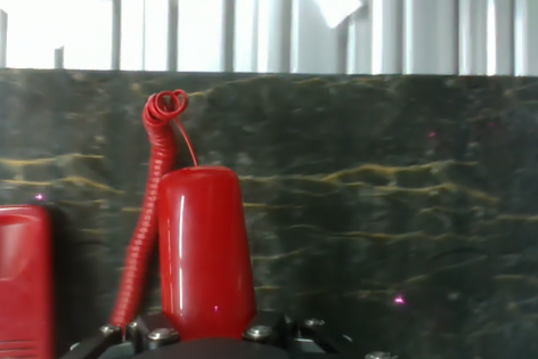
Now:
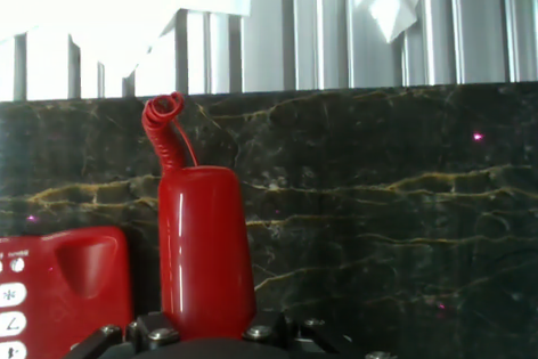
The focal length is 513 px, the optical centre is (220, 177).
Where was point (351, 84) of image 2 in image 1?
[293, 67]
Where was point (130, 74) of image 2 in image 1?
[62, 45]
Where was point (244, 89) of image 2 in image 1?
[180, 67]
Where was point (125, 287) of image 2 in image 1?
[41, 269]
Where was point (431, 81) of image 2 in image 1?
[377, 68]
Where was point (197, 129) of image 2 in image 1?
[129, 108]
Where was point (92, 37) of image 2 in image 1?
[25, 4]
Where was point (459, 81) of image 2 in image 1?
[406, 70]
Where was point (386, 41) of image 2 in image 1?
[331, 24]
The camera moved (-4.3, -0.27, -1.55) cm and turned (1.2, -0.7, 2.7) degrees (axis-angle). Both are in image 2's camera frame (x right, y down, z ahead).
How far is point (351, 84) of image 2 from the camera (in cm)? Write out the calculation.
Match in image 1: (293, 67)
Lens distortion: small
Without the rotation = (293, 67) rotated by (-1.2, 0.7, -2.7) degrees = (294, 75)
Shift in x = 294 − 351 = -57 px
Pixels from centre = 294 − 220 = 74 px
Depth = (focal length × move right − pixels from centre × move ahead) / shift = (513 × (-4.3) − 74 × (-1.55)) / (-57) = (-2205.9 − (-114.7)) / (-57) = -2091.2 / (-57) = 36.7 cm
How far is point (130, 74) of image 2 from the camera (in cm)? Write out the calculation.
Match in image 1: (62, 45)
Lens distortion: small
Without the rotation = (62, 45) rotated by (-1.2, 0.7, -2.7) degrees = (64, 64)
Shift in x = 64 − 130 = -66 px
Pixels from centre = 64 − 220 = -156 px
Depth = (focal length × move right − pixels from centre × move ahead) / shift = (513 × (-4.3) − (-156) × (-1.55)) / (-66) = (-2205.9 − 241.8) / (-66) = -2447.7 / (-66) = 37.1 cm
